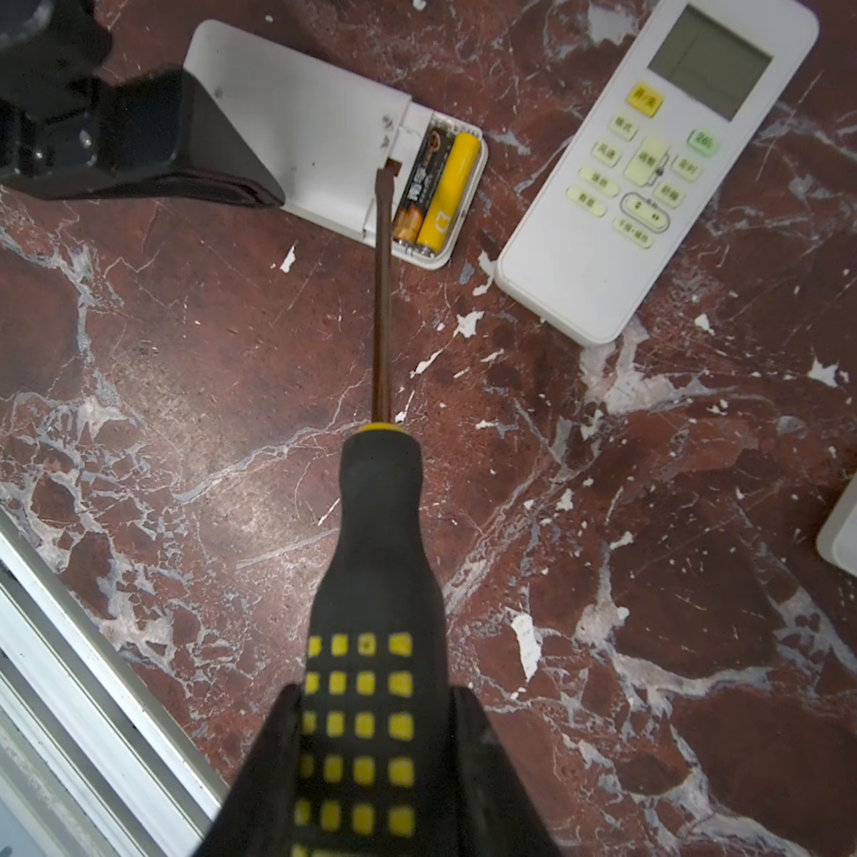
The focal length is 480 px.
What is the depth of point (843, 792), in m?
0.201
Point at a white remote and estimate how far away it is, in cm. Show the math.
Pixel: (713, 58)
Edges: (593, 109), (714, 190)
Span in pixels = sqrt((714 - 593)**2 + (190 - 109)**2) = 146 px
True span ~ 5.3 cm
Depth = focal length * true span / span in pixels = 480 * 5.3 / 146 = 17.4 cm
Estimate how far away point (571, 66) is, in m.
0.198
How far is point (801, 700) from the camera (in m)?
0.201
